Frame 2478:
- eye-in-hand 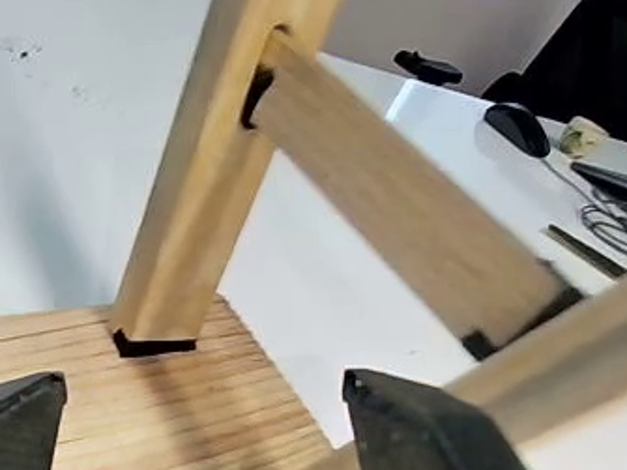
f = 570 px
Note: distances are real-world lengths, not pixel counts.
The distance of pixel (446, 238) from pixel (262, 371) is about 12 cm.
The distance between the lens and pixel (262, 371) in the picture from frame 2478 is 24 cm.
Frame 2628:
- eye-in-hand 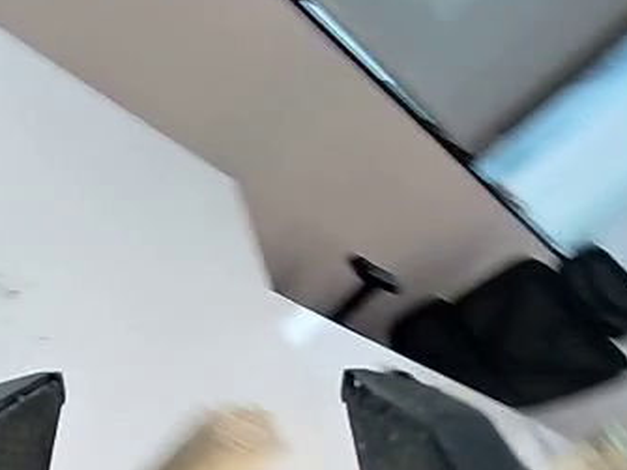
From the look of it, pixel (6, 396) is 7 cm from the camera.
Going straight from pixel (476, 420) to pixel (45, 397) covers 7 cm.
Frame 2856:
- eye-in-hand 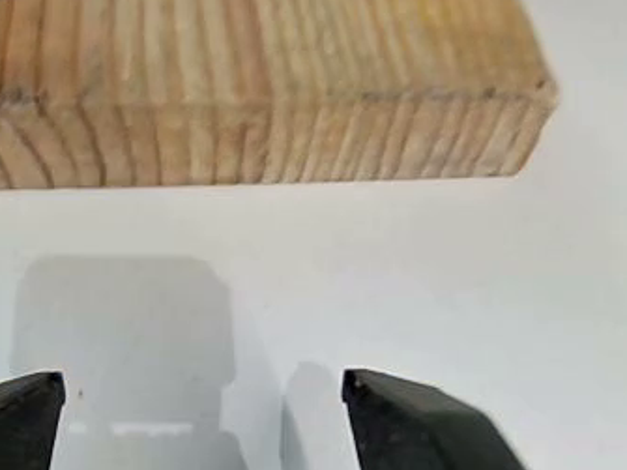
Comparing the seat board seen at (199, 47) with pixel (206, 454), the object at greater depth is the seat board seen at (199, 47).
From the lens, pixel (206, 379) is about 12 cm away.
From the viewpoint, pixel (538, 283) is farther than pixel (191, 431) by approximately 4 cm.
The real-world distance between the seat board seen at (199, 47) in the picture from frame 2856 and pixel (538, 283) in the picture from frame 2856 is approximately 10 cm.
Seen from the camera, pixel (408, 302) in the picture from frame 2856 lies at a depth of 14 cm.
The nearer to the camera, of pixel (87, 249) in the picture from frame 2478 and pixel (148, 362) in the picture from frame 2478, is pixel (148, 362) in the picture from frame 2478.
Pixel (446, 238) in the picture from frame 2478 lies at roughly 14 cm from the camera.
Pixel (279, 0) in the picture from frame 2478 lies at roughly 17 cm from the camera.
